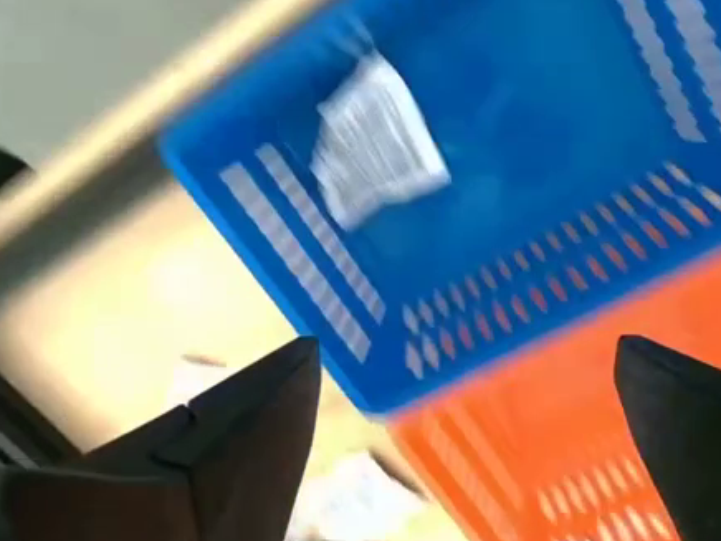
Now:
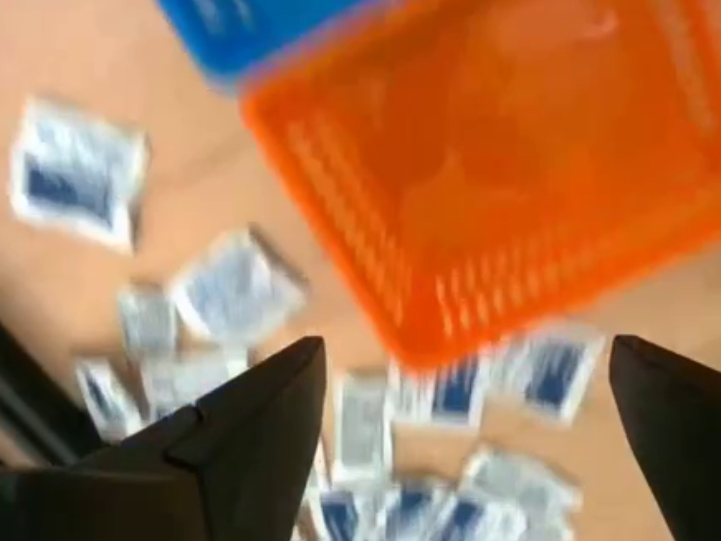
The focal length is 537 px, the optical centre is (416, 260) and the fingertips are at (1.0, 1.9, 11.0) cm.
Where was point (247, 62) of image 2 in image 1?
[395, 405]
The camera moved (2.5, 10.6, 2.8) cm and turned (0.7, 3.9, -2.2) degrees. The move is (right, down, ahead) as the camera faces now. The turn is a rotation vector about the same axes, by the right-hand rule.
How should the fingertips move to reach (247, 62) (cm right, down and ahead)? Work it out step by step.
Match in image 1: (395, 405)
Lens distortion: small
Corrected for the turn = (395, 405) rotated by (-0.7, -3.9, 2.2) degrees = (352, 411)
Disparity in y = 411 - 62 = 349 px
Pixels from centre = 411 - 260 = 151 px
Depth = (focal length * move down - pixels from centre * move ahead) / disparity = (537 * 10.6 - 151 * 2.8) / 349 = (5692.2 - 422.8) / 349 = 5269.4 / 349 = 15.1 cm
Right of the camera = (x - centre x) * depth / focal length = (247 - 416) * 15.1 / 537 = -4.8 cm
Down from the camera = (y - centre y) * depth / focal length = (62 - 260) * 15.1 / 537 = -5.6 cm
Offset = (right, down, depth) - fingertips = (-4.8, -5.6, 15.1) - (1.0, 1.9, 11.0) = (-5.8, -7.5, 4.1) cm
Between the fingers? no
